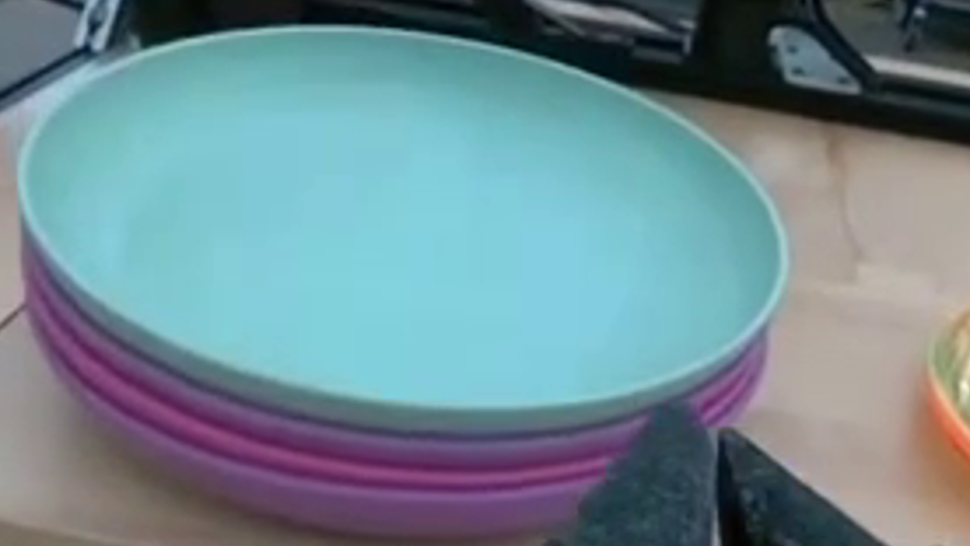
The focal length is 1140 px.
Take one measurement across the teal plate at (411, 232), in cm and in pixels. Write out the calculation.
Actual span ≈ 18.5 cm
Edges: (24, 188), (782, 277)
Apparent span = sqrt((782 - 24)^2 + (277 - 188)^2) = 763 px
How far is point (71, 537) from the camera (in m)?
0.238
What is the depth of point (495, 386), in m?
0.278
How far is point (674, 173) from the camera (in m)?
0.347
